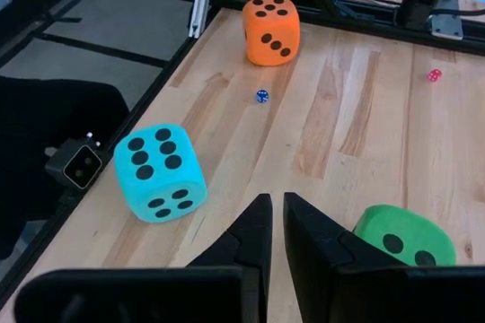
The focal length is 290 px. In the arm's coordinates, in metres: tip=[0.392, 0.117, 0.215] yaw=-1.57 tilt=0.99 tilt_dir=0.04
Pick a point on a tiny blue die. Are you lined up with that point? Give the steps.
Tiny blue die: pixel (261, 97)
Going straight down, the gripper lands at: (277, 309)
Error right in the image ≈ -0.012 m
Error up in the image ≈ 0.284 m
Image right, in the arm's axes = (cos(yaw), sin(yaw)) = (cos(-1.57), sin(-1.57)) = (0.001, -1.000)
Image up, in the arm's axes = (-sin(yaw), cos(yaw)) = (1.000, 0.001)
Move = error right * image right + error up * image up = -0.012 * (0.001, -1.000) + 0.284 * (1.000, 0.001) = (0.284, 0.012) m
Target = tip + move = (0.392, 0.117) + (0.284, 0.012) = (0.676, 0.129) m
Distance to move = sqrt(0.284^2 + 0.012^2) = 0.284 m
Lined up (within 0.02 m)? 0.284 >= 0.02, so no
